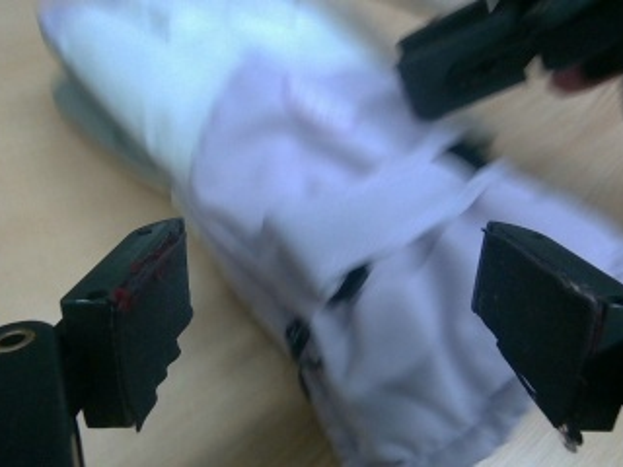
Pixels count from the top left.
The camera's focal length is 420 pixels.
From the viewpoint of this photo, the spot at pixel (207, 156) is 16.1 cm away.
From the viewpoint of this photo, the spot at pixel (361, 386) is 11.5 cm away.
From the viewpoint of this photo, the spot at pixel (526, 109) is 28.7 cm away.
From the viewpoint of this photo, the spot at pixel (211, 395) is 15.2 cm away.
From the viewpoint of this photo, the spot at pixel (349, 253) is 10.0 cm away.
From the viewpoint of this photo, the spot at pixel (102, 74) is 17.6 cm away.
